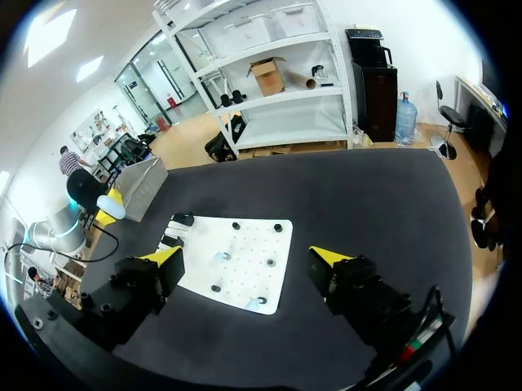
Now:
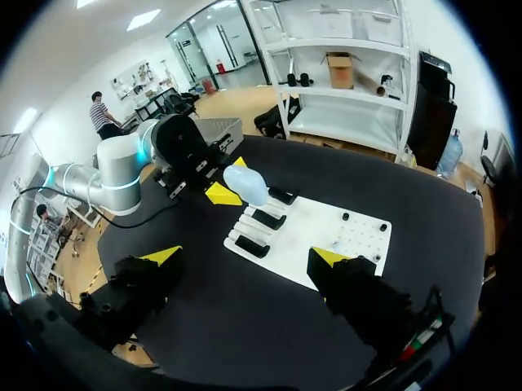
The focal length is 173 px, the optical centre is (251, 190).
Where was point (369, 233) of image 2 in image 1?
[263, 237]
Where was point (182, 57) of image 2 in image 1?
[131, 99]
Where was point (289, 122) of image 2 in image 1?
[235, 141]
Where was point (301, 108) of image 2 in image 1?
[245, 124]
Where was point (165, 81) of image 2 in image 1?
[121, 127]
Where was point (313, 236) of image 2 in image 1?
[210, 250]
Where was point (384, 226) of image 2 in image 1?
[278, 226]
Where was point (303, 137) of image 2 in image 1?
[251, 152]
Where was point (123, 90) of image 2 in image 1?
[83, 142]
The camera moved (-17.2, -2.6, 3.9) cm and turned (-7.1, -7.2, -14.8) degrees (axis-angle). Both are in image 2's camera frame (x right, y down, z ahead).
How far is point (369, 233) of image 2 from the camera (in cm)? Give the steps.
Match in image 1: (263, 237)
Lens distortion: too large to triangulate
Depth by eye ≈ 25.0 cm
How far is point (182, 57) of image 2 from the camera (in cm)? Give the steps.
Match in image 1: (131, 99)
Lens distortion: too large to triangulate
Depth by eye ≈ 288.3 cm
